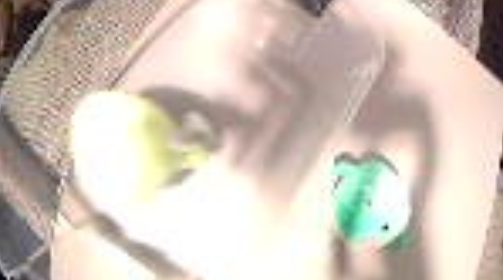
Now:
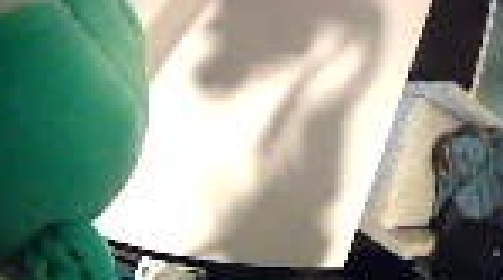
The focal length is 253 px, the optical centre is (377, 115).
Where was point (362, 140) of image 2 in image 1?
[463, 254]
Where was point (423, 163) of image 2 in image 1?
[497, 253]
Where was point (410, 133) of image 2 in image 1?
[483, 224]
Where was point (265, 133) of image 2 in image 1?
[382, 265]
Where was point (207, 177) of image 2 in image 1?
out of view
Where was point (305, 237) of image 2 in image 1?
out of view
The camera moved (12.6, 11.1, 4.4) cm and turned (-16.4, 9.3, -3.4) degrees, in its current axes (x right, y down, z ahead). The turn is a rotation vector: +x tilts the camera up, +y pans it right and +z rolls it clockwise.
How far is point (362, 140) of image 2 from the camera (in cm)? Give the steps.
Same point in image 1: (463, 254)
Lens distortion: too large to triangulate
Estimated depth ≈ 58.2 cm
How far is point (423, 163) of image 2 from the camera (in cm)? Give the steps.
Same point in image 1: (497, 253)
Lens distortion: too large to triangulate
Estimated depth ≈ 124.7 cm
